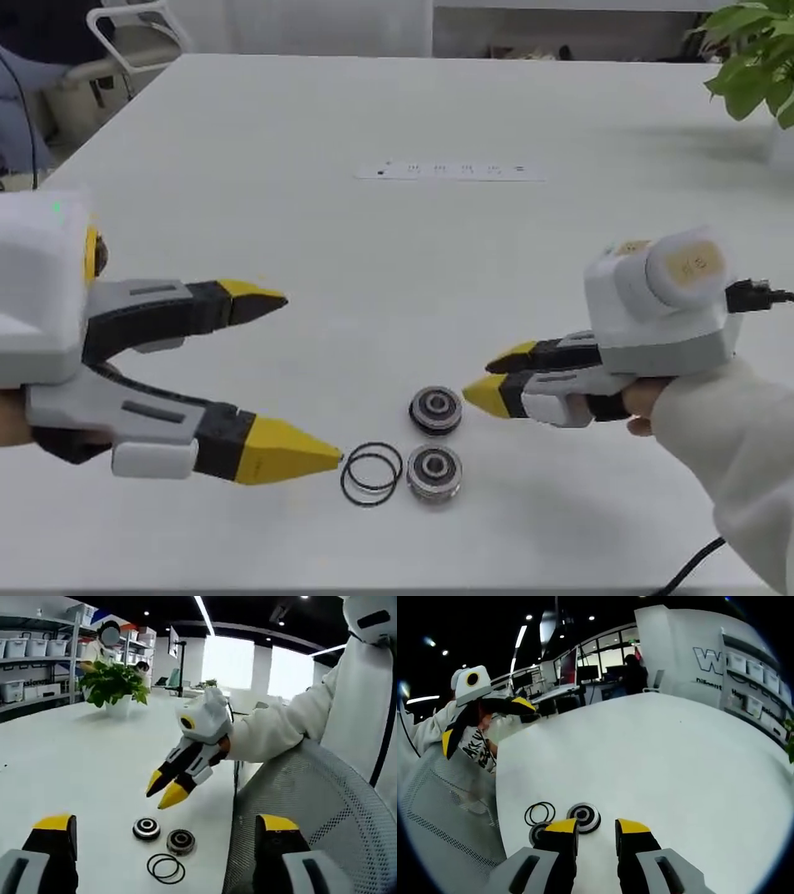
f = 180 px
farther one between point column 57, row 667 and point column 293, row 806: point column 57, row 667
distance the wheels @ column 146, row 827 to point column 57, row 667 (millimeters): 3168
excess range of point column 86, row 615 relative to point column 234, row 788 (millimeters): 1404
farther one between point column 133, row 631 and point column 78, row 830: point column 133, row 631
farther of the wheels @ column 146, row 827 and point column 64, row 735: point column 64, row 735
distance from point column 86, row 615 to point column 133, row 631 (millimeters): 1500
